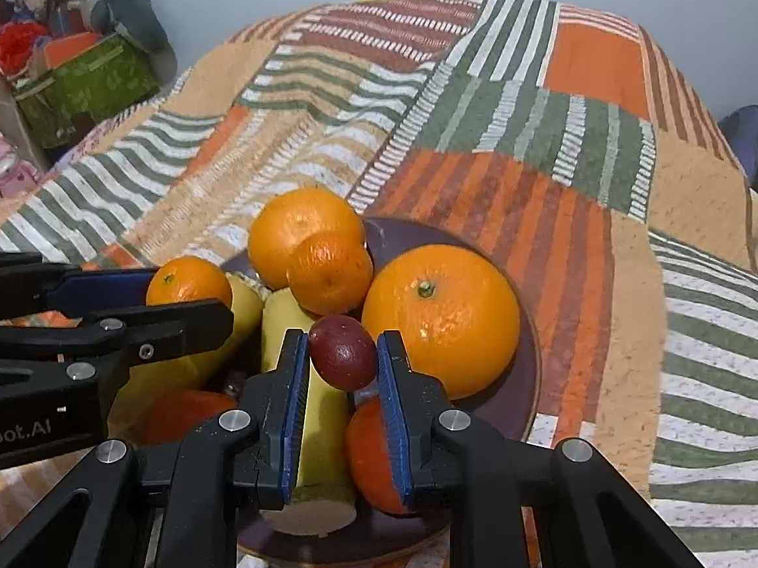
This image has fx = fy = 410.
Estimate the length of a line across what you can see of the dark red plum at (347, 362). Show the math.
True span ≈ 2.5 cm
Edge pixels: (327, 316), (359, 389)
Apparent span = √((359 - 327)² + (389 - 316)²) = 80 px
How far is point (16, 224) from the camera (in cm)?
29.5
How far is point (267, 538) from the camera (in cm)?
13.1
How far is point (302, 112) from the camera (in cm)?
36.1
